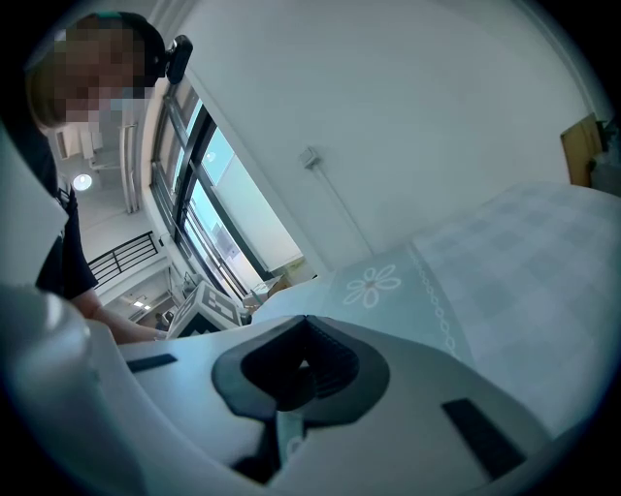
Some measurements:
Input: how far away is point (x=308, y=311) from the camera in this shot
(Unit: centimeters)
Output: 40.6 cm.
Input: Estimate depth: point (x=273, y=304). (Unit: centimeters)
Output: 63.7 cm.
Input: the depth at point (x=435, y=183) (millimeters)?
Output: 464 mm.
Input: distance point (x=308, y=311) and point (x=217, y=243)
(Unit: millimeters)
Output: 2020 mm.
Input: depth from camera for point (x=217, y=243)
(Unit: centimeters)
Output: 191.2 cm.
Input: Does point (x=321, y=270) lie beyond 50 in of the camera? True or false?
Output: False.
